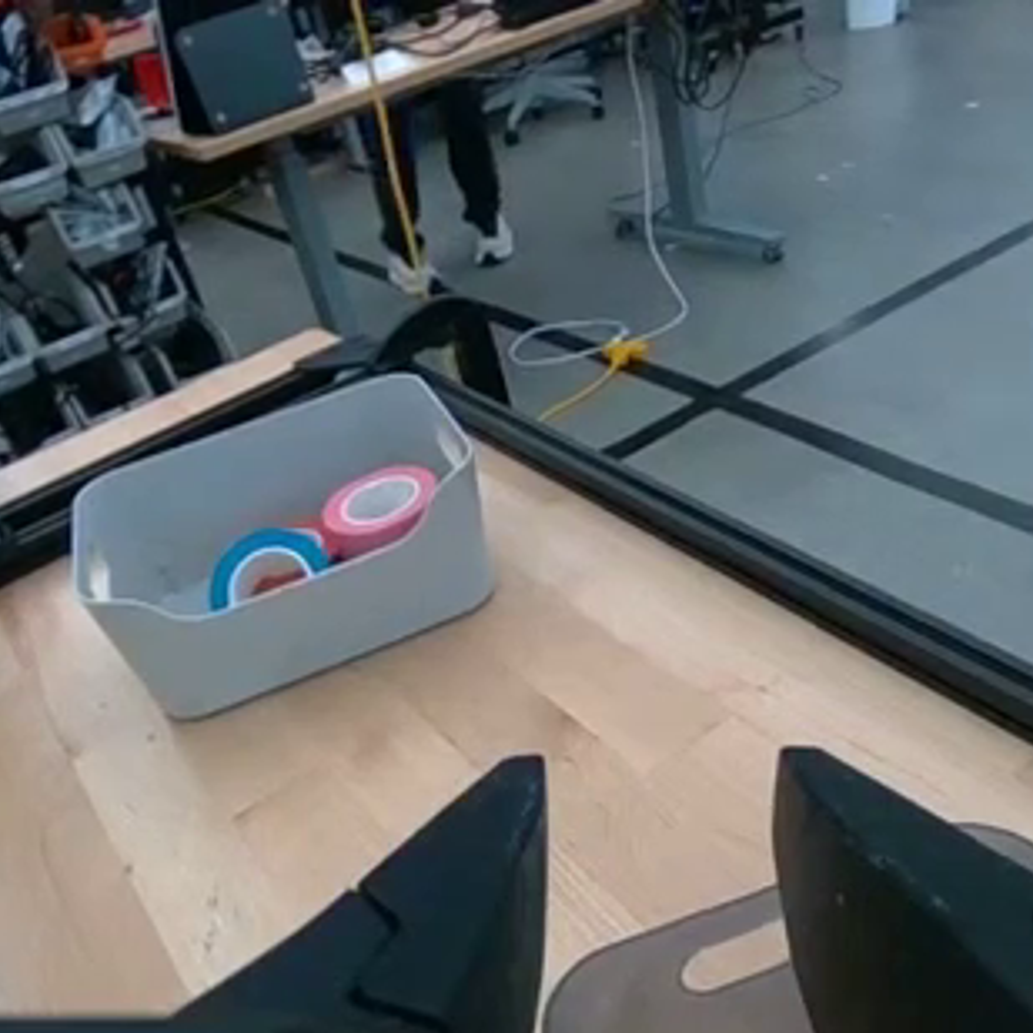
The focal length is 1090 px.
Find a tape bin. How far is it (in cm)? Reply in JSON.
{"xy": [182, 503], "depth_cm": 59.5}
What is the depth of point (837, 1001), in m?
0.088
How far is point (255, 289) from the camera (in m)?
3.571
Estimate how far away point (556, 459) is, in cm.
63.9
